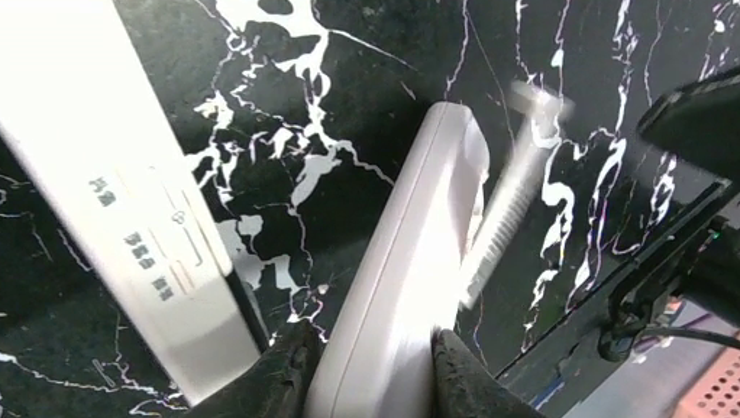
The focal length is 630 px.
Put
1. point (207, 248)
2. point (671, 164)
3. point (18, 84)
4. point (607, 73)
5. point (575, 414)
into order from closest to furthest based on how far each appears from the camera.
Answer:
point (18, 84) < point (207, 248) < point (607, 73) < point (671, 164) < point (575, 414)

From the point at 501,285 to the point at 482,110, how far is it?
10.3 cm

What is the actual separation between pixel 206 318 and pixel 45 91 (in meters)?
0.062

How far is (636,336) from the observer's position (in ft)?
1.379

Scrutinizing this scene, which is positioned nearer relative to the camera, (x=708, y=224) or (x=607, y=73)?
(x=607, y=73)

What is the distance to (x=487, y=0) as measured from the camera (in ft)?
0.656

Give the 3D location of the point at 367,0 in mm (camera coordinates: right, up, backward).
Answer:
(-1, 54, -170)

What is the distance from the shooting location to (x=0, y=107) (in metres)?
0.097

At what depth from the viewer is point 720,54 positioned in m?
0.336

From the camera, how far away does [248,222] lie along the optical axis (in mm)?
177

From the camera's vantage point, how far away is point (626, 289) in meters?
0.403

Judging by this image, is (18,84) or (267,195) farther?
(267,195)

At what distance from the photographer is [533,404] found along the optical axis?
402 millimetres

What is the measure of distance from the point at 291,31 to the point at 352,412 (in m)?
0.097

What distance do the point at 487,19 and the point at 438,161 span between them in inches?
2.46

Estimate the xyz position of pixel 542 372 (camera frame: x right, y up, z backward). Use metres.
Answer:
(0.109, -0.103, -0.386)

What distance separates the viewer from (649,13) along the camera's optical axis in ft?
0.880
